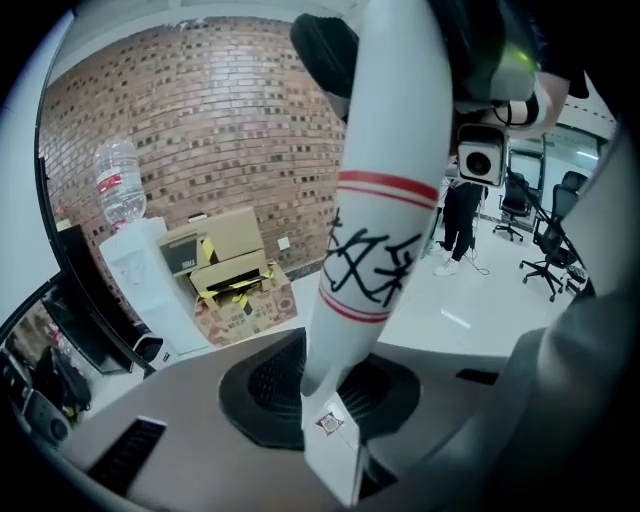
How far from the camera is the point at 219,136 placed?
28.86 inches

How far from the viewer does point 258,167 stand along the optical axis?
93.4 centimetres

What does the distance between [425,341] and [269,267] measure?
1.105m

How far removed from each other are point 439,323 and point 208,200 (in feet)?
5.605

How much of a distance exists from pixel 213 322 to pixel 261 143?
1.171 m

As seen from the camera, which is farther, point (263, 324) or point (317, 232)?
point (317, 232)

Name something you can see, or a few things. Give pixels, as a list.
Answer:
- white pole [385,231]

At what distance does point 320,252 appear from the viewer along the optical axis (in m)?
1.453

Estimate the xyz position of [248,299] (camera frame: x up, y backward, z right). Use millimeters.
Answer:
(-276, -777, -365)

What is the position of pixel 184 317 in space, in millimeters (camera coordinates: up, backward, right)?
(-373, -637, -714)

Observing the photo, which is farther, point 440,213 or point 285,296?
point 440,213

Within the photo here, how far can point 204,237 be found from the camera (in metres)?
0.635

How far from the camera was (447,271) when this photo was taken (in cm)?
118.4

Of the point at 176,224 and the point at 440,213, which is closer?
the point at 176,224

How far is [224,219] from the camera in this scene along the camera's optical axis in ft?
2.163

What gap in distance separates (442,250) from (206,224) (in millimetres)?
2228

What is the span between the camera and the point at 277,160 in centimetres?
98.0

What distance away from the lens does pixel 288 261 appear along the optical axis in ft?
4.288
